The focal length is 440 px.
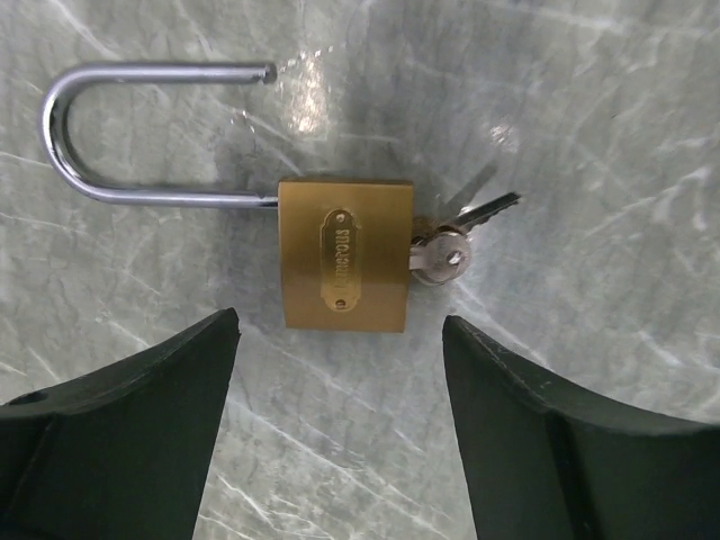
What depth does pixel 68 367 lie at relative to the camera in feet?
0.622

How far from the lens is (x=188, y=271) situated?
17.2 centimetres

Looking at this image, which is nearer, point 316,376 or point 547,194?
point 547,194

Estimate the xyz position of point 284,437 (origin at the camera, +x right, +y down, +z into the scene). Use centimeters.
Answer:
(-3.5, 7.6, 20.4)

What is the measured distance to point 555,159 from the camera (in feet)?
0.507

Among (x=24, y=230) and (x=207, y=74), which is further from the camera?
(x=24, y=230)

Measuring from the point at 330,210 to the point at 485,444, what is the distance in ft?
0.273

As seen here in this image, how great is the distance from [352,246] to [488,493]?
0.271 ft

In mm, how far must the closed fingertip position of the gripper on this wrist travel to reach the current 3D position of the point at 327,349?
39

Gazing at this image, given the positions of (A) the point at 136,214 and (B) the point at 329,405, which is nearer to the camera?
(A) the point at 136,214

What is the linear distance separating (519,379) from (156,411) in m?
0.076

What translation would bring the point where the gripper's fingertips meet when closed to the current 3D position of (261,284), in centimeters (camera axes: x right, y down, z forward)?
(-3.2, -1.3, 2.4)

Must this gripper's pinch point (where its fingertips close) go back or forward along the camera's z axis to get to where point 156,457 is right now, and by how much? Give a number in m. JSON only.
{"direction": "back", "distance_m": 0.056}

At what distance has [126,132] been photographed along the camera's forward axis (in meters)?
0.152

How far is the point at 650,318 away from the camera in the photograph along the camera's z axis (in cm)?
17.9

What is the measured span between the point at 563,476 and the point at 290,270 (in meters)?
0.108

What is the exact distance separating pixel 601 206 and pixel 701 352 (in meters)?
0.085

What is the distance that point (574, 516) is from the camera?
0.212 feet

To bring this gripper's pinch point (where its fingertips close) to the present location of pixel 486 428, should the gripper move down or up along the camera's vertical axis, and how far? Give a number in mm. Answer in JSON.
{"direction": "down", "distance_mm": 19}

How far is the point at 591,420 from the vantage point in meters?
0.068

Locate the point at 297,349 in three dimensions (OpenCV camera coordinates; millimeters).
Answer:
(-26, 32, 185)

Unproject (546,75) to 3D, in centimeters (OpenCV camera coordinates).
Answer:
(6.2, -6.5, 14.4)

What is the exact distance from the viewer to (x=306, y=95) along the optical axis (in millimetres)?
147

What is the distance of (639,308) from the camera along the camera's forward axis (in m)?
0.177
